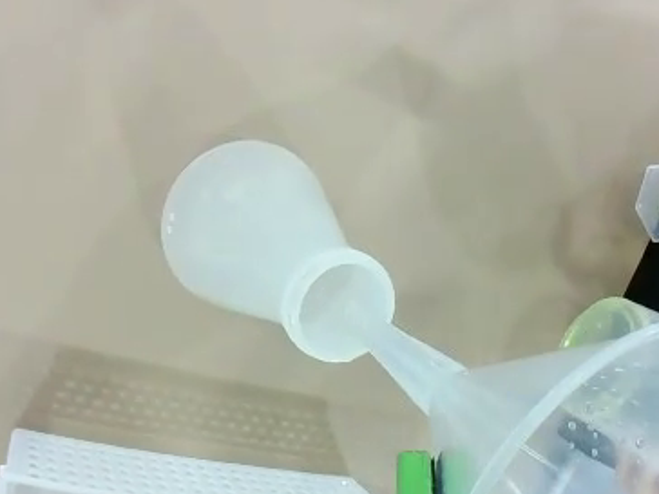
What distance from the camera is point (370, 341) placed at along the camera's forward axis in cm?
26.0

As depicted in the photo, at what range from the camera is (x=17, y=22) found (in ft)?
1.091

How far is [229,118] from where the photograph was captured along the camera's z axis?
39.5 centimetres

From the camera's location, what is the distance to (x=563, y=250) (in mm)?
522

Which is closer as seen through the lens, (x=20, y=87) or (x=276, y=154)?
(x=20, y=87)

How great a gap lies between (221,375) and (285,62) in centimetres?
20.9

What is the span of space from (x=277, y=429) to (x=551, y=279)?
256 mm

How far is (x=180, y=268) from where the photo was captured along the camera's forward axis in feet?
1.290

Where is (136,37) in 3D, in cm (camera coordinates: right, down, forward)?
(-11.4, -12.4, 36.1)

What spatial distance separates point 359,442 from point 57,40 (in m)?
0.359

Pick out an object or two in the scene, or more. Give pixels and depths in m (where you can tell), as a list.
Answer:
- clear funnel (616, 437)
- frosted conical flask (247, 230): 0.324 m

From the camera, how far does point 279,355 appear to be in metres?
0.449

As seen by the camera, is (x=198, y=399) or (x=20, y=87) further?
(x=198, y=399)

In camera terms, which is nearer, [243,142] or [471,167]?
[243,142]

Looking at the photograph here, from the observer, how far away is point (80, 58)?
0.353 metres

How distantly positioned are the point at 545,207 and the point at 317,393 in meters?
0.232

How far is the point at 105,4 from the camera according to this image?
350 mm

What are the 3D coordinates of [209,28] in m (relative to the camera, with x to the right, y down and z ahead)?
(-0.074, -0.132, 0.376)
